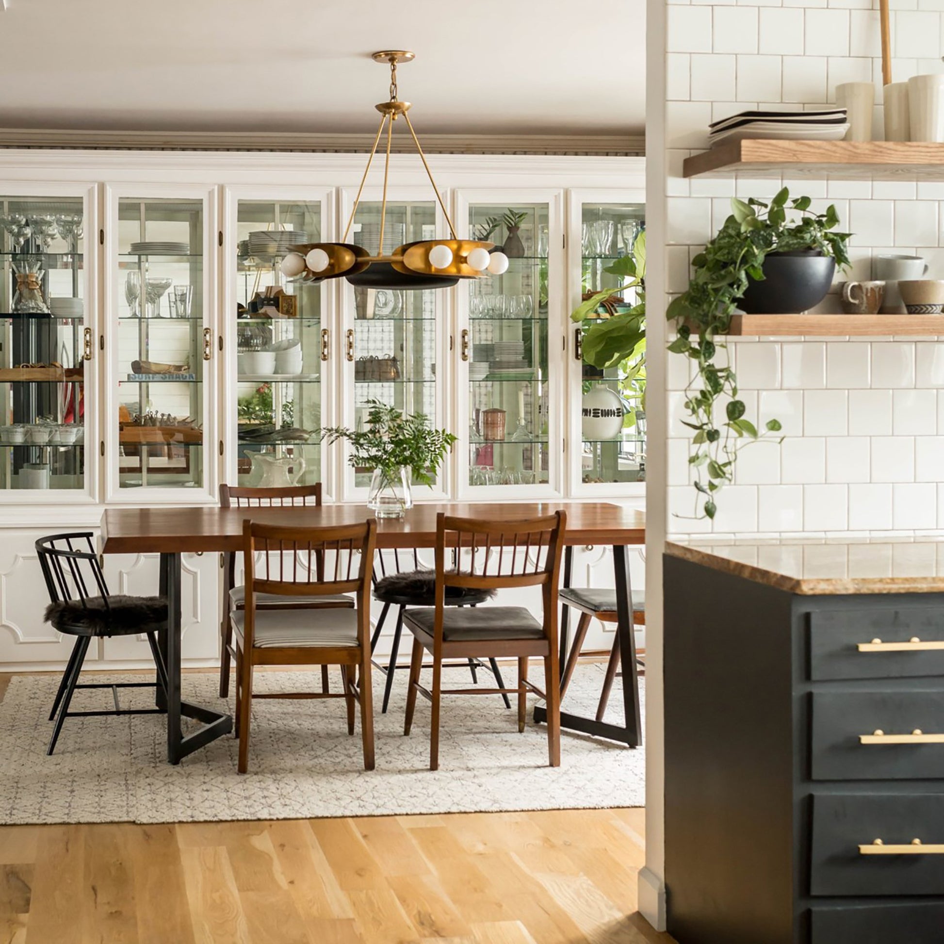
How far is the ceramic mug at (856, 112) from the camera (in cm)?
255.1
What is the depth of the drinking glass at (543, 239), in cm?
568.0
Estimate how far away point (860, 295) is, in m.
2.59
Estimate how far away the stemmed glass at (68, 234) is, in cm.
542.6
